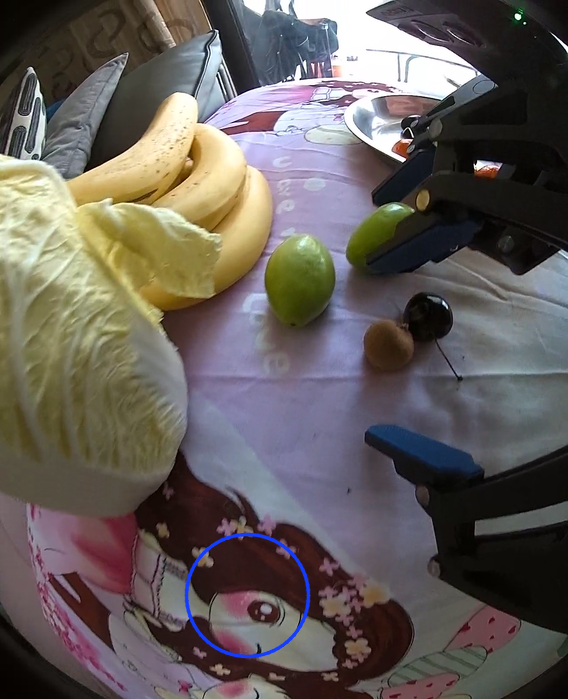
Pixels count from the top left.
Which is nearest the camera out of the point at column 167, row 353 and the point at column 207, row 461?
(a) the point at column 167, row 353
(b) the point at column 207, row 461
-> (a) the point at column 167, row 353
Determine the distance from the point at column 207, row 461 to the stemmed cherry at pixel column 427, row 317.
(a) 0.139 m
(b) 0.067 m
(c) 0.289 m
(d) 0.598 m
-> (a) 0.139 m
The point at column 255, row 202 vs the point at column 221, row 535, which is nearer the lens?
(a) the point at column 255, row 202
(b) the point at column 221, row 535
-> (b) the point at column 221, row 535
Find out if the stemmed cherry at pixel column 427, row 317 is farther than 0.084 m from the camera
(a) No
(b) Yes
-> (b) Yes
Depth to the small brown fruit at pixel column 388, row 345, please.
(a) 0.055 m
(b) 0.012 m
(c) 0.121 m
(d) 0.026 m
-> (c) 0.121 m
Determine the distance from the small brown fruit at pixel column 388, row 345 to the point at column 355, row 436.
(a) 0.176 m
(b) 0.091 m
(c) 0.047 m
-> (c) 0.047 m
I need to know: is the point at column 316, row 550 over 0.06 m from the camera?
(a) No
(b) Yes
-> (b) Yes
